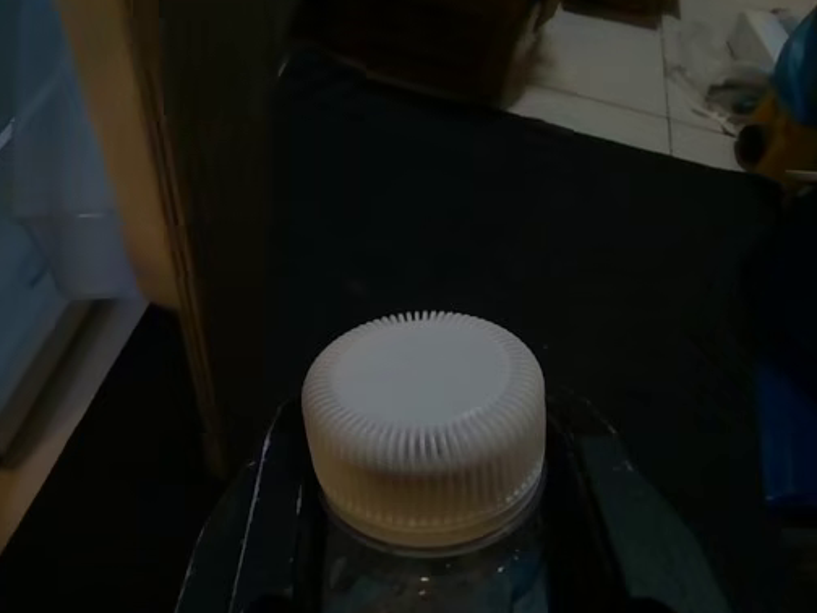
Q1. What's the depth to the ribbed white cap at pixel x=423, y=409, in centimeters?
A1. about 6.9 centimeters

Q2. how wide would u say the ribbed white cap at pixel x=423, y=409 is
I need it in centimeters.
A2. about 2.6 centimeters

